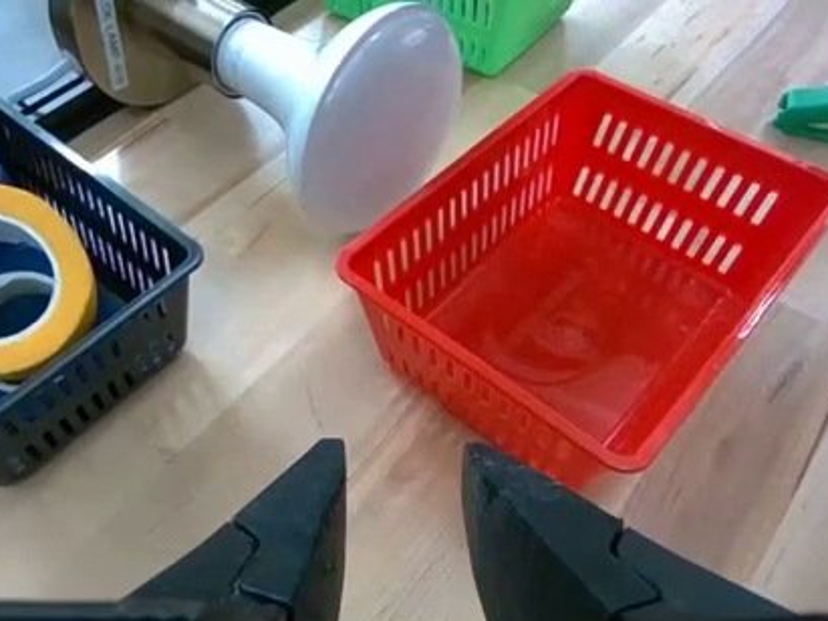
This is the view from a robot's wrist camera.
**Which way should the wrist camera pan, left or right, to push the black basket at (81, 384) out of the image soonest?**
right

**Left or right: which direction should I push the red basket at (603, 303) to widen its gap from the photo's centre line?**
right

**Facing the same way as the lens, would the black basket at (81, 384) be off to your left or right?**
left

